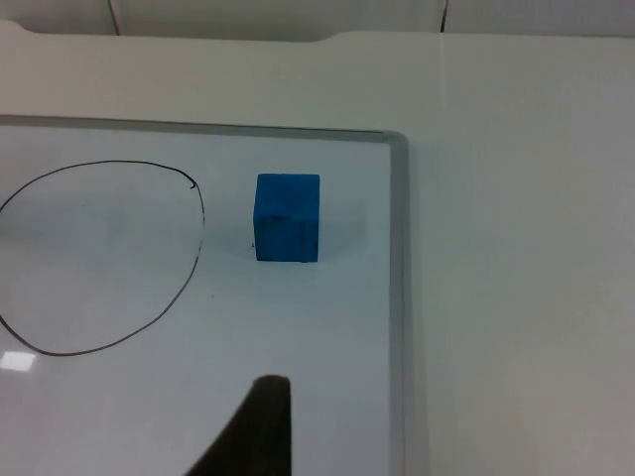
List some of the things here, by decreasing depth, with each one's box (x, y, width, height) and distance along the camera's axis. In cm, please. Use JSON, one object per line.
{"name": "whiteboard", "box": [0, 121, 405, 355], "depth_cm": 50.5}
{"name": "blue cube", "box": [253, 174, 66, 89], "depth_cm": 44.0}

